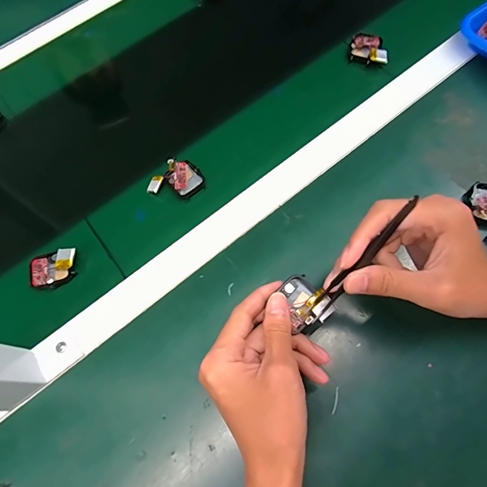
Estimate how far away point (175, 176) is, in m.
0.40
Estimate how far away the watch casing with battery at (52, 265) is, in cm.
37.6
